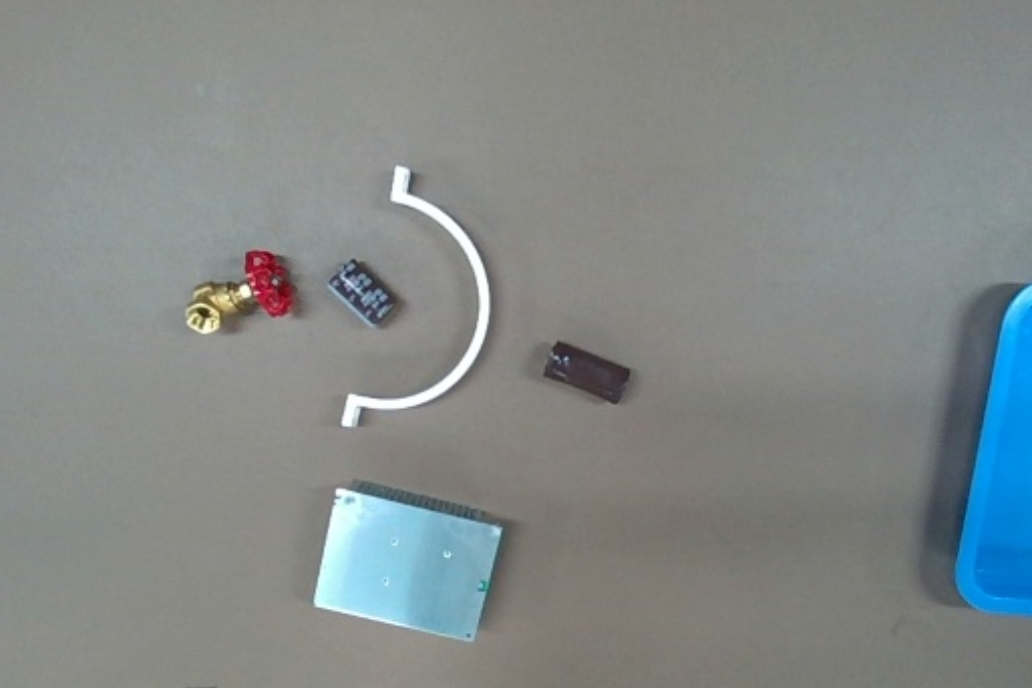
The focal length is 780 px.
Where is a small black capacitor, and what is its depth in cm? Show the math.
Position in the image: (365, 292)
Edge pixels: (340, 269), (387, 316)
Size in pixels = sqrt((387 - 340)^2 + (316 - 269)^2) = 66 px
Actual size ≈ 4.9 cm
Depth = focal length * actual size / size in pixels = 780 * 4.9 / 66 = 57.9 cm
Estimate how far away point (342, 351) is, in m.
0.61
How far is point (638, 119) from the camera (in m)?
0.58
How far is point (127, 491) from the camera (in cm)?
63.3
